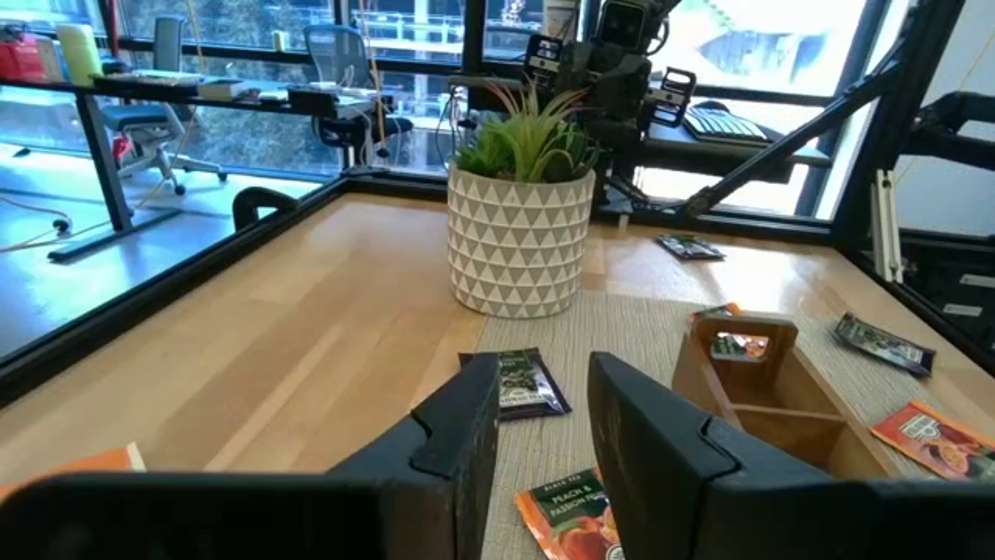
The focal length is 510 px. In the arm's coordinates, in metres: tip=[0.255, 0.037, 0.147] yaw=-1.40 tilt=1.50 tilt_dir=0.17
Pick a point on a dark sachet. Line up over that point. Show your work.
Dark sachet: pixel (521, 381)
Going straight down, the gripper lands: below the image
Gap right in the image ≈ 0.015 m
Gap up in the image ≈ 0.215 m
Image right, in the arm's axes = (cos(yaw), sin(yaw)) = (cos(-1.40), sin(-1.40)) = (0.170, -0.985)
Image up, in the arm's axes = (-sin(yaw), cos(yaw)) = (0.985, 0.170)
Move = gap right · image right + gap up · image up = 0.015 · (0.170, -0.985) + 0.215 · (0.985, 0.170) = (0.214, 0.022) m
New position = tip + move = (0.255, 0.037) + (0.214, 0.022) = (0.469, 0.059) m
Length of the move = √(0.214² + 0.022²) = 0.215 m
Lined up before the move (within 0.02 m)? 0.215 ≥ 0.02, so no
